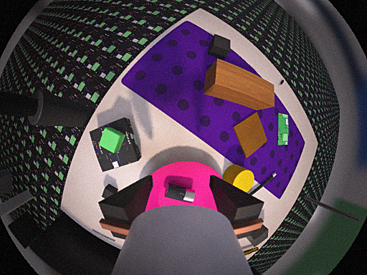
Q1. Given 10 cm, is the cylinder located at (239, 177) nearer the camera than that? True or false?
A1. false

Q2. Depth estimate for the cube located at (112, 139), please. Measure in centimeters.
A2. 14.6

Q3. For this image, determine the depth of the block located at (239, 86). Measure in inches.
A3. 6.9

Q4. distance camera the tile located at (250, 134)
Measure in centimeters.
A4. 23.9

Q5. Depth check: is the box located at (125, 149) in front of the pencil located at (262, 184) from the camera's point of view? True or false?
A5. true

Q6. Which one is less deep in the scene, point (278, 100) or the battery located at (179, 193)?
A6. battery located at (179, 193)

